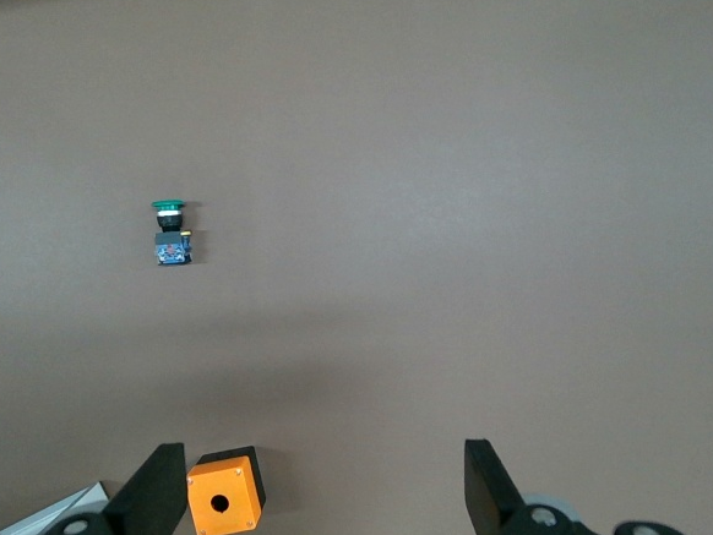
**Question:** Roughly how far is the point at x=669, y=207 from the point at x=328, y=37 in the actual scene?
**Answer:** 0.475 m.

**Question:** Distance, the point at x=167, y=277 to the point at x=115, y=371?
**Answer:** 0.143 m.

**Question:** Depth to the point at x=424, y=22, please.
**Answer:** 0.586 m.

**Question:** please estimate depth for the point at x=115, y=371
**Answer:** 0.614 m.

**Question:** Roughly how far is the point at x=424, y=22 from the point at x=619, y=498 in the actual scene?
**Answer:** 0.658 m.

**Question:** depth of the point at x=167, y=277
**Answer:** 0.608 m.

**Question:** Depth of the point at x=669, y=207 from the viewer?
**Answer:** 0.589 m.

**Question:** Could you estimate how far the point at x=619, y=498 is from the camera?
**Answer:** 0.607 m.

